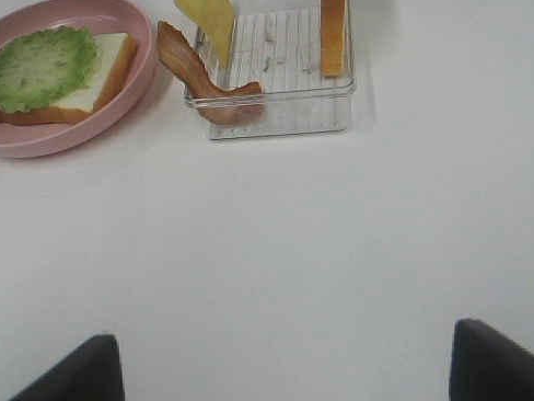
<question>Compute the distance between the fingertips and the bread @ (x=78, y=105). [centimeters] Tell me briefly.</question>
<answer>Distance from the fingertips to the bread @ (x=78, y=105): 41.1 cm.</answer>
